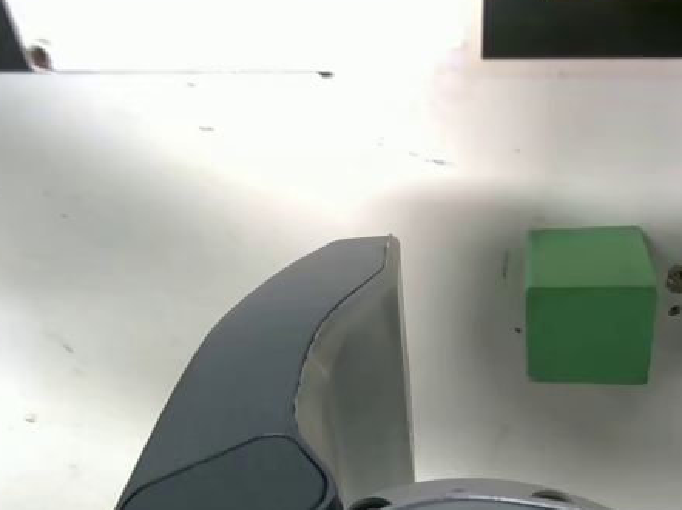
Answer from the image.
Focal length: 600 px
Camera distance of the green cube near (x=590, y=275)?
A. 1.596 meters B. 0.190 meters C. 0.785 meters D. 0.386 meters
B. 0.190 meters
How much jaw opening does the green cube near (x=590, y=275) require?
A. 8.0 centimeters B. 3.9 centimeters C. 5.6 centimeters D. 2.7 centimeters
B. 3.9 centimeters
